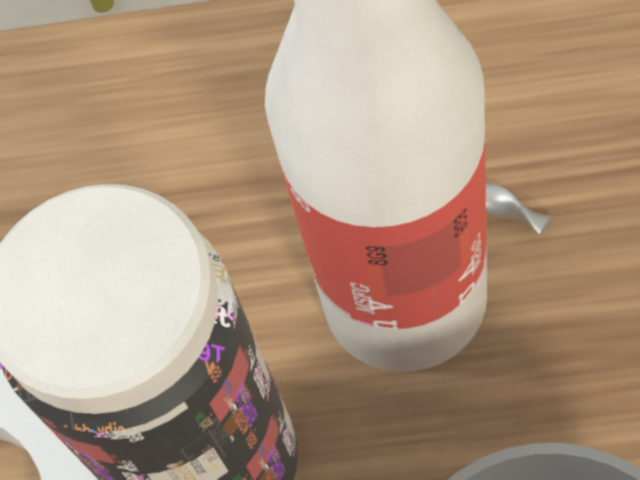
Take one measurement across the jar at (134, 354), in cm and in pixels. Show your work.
Physical size ~ 6.1 cm
Edge pixels: (25, 402), (242, 308)
Size in the image = sqrt((242 - 25)**2 + (402 - 308)**2) = 236 px
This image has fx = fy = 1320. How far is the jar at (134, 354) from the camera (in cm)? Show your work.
Depth = focal length * physical size / size in the image = 1320 * 6.1 / 236 = 34.1 cm
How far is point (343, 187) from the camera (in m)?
0.350
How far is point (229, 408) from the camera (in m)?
0.359
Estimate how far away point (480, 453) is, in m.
0.454
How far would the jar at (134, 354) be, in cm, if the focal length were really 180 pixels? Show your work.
Depth = focal length * physical size / size in the image = 180 * 6.1 / 236 = 4.7 cm
